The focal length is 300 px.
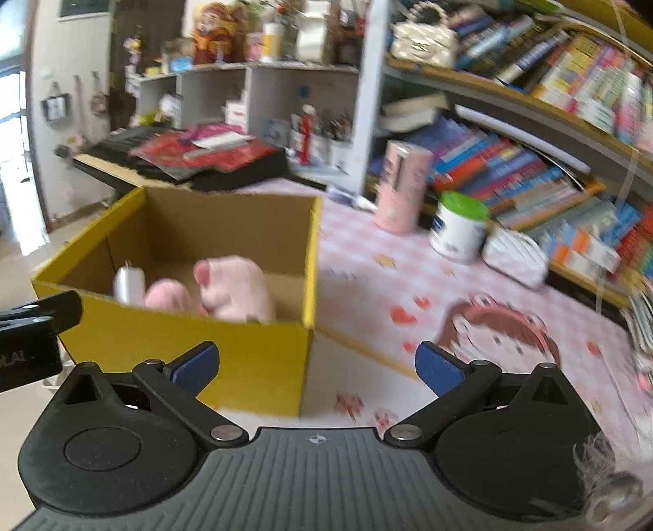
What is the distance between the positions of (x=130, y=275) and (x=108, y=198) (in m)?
2.645

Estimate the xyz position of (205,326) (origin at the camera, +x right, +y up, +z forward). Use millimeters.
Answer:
(-69, -34, 180)

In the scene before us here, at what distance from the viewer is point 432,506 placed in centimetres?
3.5

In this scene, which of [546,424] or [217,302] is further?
[217,302]

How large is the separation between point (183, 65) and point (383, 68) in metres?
0.854

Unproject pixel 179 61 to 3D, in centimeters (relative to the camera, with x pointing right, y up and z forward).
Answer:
(-54.8, 84.6, 92.0)

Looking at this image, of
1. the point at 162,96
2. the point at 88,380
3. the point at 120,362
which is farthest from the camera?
the point at 162,96

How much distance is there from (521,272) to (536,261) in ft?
0.119

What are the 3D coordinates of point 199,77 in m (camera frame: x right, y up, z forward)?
(-0.463, 0.774, 0.974)

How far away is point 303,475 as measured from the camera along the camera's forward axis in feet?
0.147

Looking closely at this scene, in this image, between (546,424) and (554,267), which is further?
(554,267)

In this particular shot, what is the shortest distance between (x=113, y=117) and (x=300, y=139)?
80.43 inches

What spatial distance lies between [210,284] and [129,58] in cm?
225.3

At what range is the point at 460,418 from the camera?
0.062 m

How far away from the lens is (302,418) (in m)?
0.250

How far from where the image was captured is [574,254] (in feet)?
1.494

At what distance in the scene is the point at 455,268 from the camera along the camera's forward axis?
490mm

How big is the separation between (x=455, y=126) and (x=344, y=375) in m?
0.569

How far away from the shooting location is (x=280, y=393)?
0.222 m

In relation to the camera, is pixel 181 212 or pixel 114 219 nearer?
pixel 114 219

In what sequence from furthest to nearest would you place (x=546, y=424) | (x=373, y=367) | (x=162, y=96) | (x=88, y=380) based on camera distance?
(x=162, y=96) > (x=373, y=367) > (x=88, y=380) > (x=546, y=424)

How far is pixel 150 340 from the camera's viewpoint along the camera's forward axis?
0.631 feet

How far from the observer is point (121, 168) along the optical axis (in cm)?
76.2
